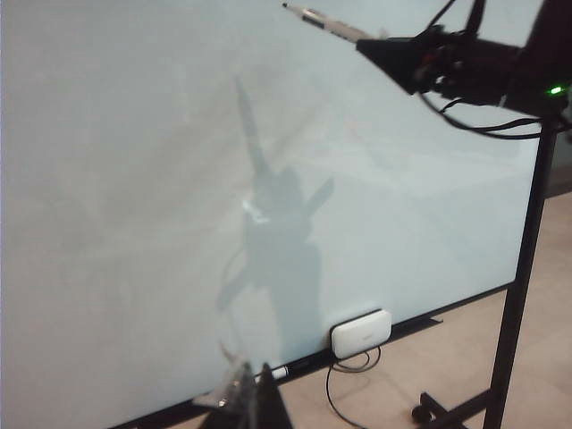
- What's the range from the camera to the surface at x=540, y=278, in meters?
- 2.351 m
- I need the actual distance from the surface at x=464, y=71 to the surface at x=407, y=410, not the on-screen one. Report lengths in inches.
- 54.3 in
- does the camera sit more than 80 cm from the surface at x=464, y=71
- no
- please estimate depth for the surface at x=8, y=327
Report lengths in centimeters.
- 49.1 cm
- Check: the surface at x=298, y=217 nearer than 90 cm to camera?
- yes
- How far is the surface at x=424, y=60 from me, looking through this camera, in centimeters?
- 39.8 cm
